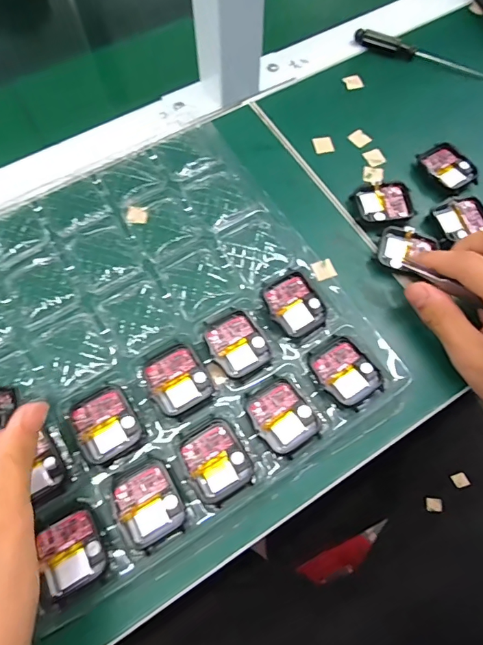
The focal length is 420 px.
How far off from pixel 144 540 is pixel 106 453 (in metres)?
0.056

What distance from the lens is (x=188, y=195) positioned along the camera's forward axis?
0.335 metres

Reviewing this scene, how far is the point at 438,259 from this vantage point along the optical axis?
0.914ft

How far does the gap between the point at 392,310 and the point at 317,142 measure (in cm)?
16.2

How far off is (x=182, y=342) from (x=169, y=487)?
9.1 centimetres

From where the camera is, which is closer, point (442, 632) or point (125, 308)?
point (125, 308)

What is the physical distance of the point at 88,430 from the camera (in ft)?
0.885

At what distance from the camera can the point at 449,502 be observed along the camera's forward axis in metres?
0.510

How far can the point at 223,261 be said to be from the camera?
0.316 metres

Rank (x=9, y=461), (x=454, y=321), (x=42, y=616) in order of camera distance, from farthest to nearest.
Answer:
(x=454, y=321)
(x=42, y=616)
(x=9, y=461)

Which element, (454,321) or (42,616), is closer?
(42,616)

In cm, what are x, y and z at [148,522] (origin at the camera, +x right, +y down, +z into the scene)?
(-5.5, 11.8, 25.2)

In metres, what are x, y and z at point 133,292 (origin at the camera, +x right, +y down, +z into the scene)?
(-0.078, -0.022, 0.306)

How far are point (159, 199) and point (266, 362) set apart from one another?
15.7cm

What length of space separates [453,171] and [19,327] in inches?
14.08

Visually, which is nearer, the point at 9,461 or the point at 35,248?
the point at 9,461

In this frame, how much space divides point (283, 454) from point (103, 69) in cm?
77.9

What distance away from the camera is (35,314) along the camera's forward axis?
0.299m

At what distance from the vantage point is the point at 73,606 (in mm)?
236

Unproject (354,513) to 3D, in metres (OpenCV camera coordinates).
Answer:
(0.139, 0.234, 0.521)

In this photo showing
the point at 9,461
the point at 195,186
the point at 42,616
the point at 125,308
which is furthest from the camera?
the point at 195,186

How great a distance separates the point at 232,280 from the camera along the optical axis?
310mm

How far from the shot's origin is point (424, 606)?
423 millimetres
